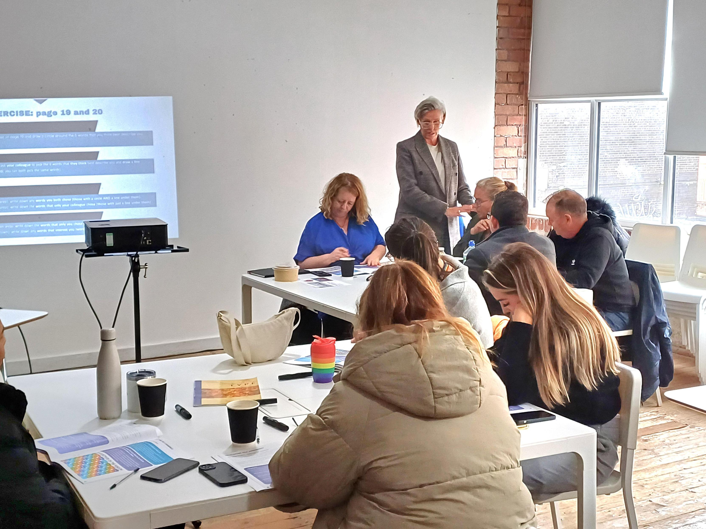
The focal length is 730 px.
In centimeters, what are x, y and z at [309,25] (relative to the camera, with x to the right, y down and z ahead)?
(-34, -185, 565)

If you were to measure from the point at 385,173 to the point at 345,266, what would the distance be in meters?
2.09

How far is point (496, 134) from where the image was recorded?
6.59 m

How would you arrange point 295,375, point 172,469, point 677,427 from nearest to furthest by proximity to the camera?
point 172,469
point 295,375
point 677,427

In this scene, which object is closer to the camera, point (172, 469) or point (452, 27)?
point (172, 469)

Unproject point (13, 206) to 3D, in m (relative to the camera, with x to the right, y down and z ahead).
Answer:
(-2.32, -0.40, 5.00)

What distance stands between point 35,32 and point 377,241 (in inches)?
105

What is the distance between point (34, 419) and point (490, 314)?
2.43 meters

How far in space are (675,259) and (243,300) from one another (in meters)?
3.10

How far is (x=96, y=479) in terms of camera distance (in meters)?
1.63

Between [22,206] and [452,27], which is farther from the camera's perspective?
[452,27]

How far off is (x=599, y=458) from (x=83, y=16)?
14.4ft

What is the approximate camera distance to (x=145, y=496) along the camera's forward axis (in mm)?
1547

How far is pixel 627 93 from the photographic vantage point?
228 inches

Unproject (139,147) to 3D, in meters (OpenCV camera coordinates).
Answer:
(-1.55, -0.85, 5.28)

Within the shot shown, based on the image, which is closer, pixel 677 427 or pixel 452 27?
pixel 677 427

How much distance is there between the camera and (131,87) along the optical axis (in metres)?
5.20

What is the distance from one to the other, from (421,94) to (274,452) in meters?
4.81

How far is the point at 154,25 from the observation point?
17.0ft

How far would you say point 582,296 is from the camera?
233 cm

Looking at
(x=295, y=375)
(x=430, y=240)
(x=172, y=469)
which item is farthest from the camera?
(x=430, y=240)

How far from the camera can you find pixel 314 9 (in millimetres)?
5652

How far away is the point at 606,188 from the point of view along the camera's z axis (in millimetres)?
6137
